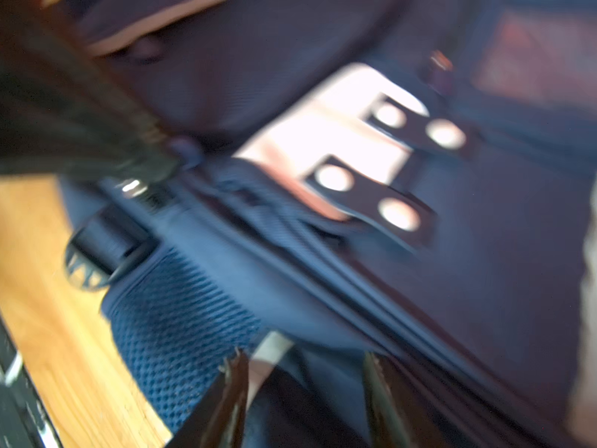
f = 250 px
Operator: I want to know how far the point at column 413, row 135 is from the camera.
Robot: Roughly 5.0 in.
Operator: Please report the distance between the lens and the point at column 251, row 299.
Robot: Roughly 4.1 in.
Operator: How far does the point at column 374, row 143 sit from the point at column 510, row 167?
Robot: Roughly 2.6 in.
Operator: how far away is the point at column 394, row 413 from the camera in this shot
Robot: Roughly 2.6 in.
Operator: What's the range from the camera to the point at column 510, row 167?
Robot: Roughly 4.6 in.
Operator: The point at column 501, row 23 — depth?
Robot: Roughly 6.1 in.
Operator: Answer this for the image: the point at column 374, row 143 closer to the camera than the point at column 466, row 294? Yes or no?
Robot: No.
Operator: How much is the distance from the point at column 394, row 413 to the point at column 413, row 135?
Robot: Roughly 4.5 in.
